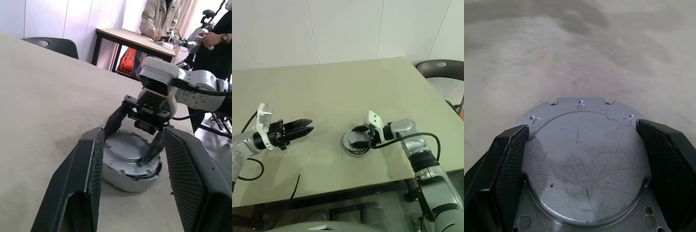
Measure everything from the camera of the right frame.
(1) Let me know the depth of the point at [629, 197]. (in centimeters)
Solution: 8.0 centimeters
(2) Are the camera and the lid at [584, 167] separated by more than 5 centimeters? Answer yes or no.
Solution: Yes
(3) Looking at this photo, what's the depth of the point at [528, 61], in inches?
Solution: 7.3 inches
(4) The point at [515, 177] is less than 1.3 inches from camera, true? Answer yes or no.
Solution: No
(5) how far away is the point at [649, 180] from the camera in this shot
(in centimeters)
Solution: 8.7 centimeters
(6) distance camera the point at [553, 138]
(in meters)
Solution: 0.098 meters
